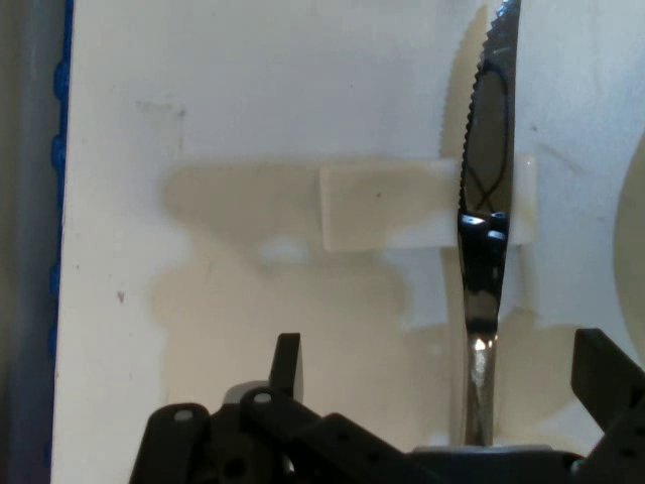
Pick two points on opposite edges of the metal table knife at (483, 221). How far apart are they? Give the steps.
True span ≈ 1.7 cm
Edge pixels: (457, 219), (509, 223)
Apparent span = √((509 - 457)² + (223 - 219)²) = 52 px
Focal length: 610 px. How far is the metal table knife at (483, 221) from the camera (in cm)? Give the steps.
Distance from the camera = focal length · true span / apparent span = 610 · 1.7 / 52 = 19.9 cm
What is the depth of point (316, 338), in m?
0.241
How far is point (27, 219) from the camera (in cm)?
54.9
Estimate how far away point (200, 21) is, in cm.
22.7
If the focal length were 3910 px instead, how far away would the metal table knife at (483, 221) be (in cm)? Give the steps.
Distance from the camera = focal length · true span / apparent span = 3910 · 1.7 / 52 = 127.8 cm
